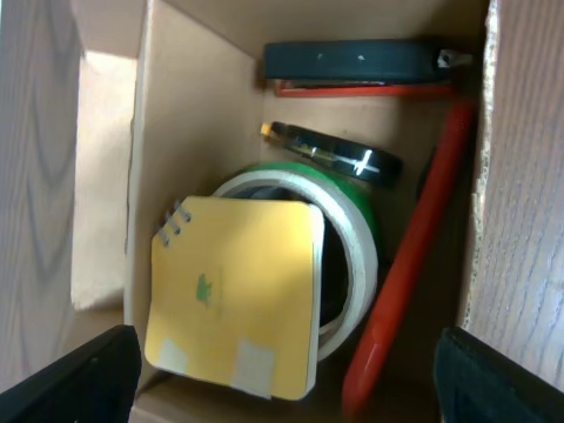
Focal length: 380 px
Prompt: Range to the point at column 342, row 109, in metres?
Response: 0.228 m

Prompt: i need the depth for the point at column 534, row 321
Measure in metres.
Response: 0.189 m

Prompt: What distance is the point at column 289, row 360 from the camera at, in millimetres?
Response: 150 mm

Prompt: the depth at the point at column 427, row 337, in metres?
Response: 0.210 m

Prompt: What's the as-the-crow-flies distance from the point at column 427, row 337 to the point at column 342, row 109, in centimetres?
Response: 13.9 cm

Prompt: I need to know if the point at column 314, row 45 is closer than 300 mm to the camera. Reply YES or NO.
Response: YES

